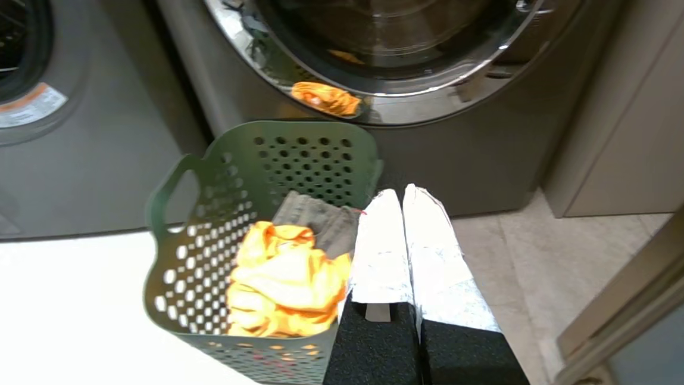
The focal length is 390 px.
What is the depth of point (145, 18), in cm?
57.4
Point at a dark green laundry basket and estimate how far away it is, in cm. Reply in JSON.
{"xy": [274, 157], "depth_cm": 71.2}
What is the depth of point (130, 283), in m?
0.819
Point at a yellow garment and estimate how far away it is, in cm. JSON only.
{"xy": [324, 97], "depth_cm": 61.6}
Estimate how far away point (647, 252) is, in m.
0.468
